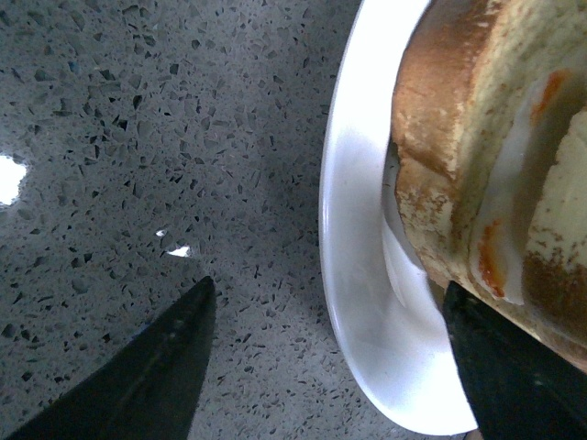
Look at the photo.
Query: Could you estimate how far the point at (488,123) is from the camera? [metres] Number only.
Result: 0.086
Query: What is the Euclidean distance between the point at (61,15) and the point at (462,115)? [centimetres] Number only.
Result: 8.8
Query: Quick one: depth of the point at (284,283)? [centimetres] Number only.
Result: 11.8
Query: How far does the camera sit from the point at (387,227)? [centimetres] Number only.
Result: 11.9
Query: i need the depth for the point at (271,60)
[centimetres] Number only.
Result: 9.8
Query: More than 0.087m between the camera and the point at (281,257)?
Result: Yep
